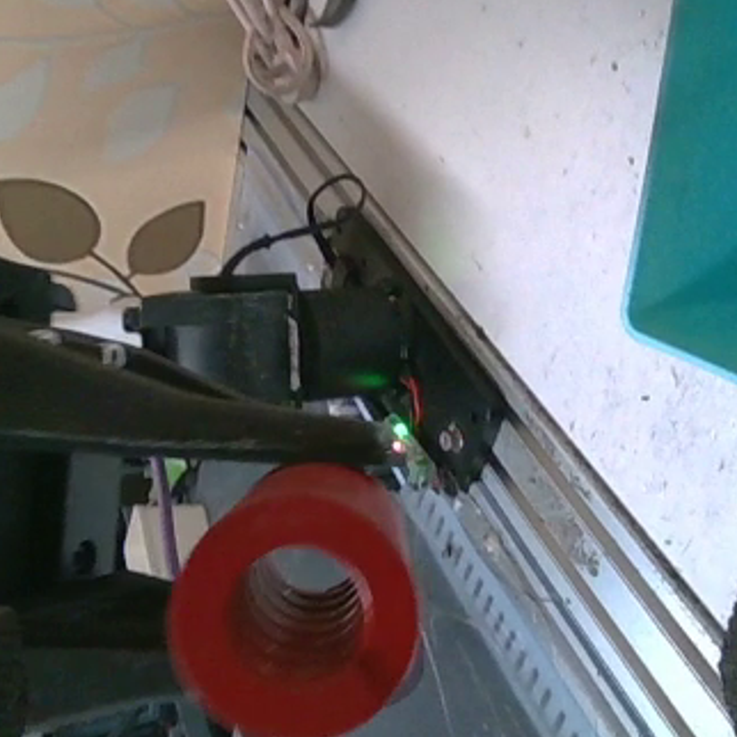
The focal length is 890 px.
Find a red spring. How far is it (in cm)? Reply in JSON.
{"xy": [287, 660], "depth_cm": 11.6}
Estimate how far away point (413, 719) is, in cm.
54.8
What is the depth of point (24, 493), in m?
0.19
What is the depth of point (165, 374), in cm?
19.2
